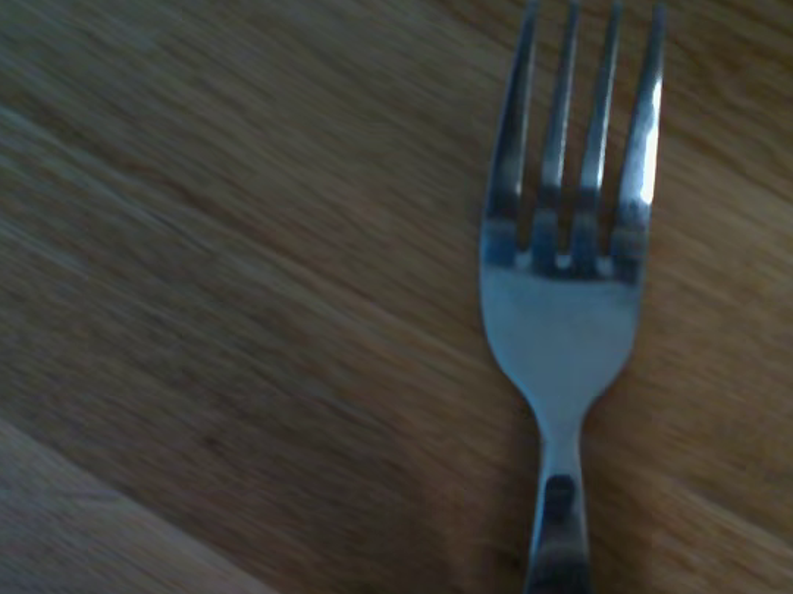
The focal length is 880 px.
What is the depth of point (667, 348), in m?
0.15
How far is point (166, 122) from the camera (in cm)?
15.4
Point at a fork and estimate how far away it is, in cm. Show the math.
Position in the image: (561, 311)
Edges: (482, 305), (638, 322)
Size in pixels = sqrt((638 - 482)**2 + (322 - 305)**2) = 157 px
Physical size ~ 2.6 cm
Depth = focal length * physical size / size in pixels = 880 * 2.6 / 157 = 14.6 cm
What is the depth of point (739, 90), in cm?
15.2
